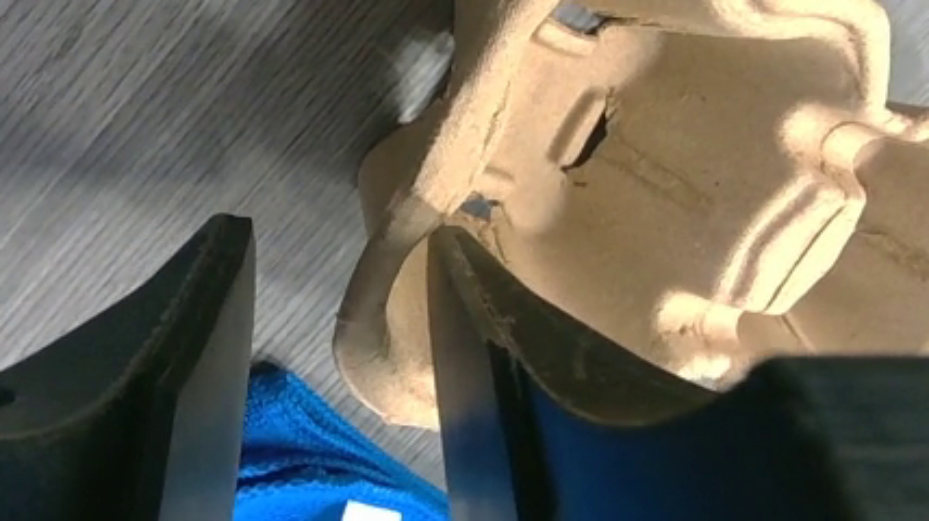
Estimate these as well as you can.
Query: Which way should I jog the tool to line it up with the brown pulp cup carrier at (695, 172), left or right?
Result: right
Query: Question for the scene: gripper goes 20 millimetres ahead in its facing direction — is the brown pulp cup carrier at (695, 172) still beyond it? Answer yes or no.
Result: yes
